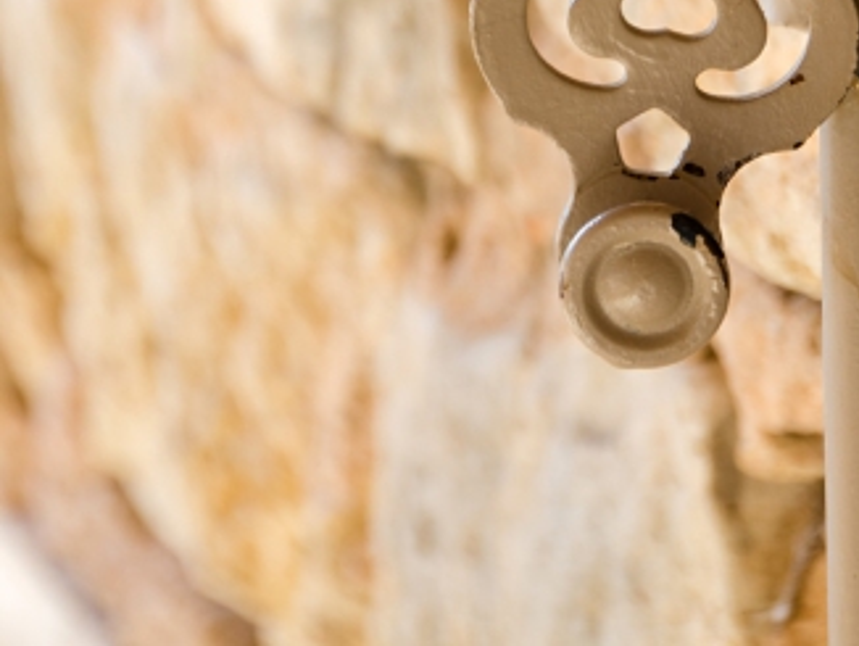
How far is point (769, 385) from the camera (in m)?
0.999
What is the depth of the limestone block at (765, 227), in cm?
96.5
